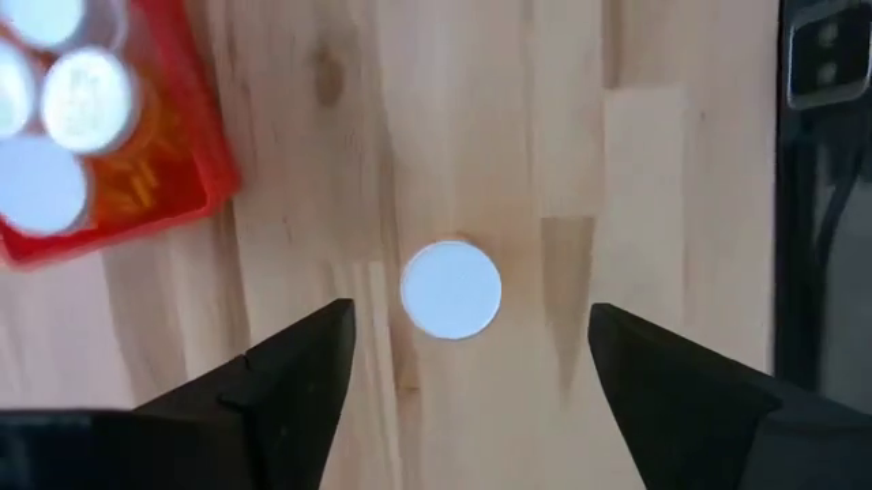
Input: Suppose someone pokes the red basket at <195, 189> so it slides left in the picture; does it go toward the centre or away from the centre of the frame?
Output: away from the centre
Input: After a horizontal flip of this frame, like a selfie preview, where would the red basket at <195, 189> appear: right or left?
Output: right
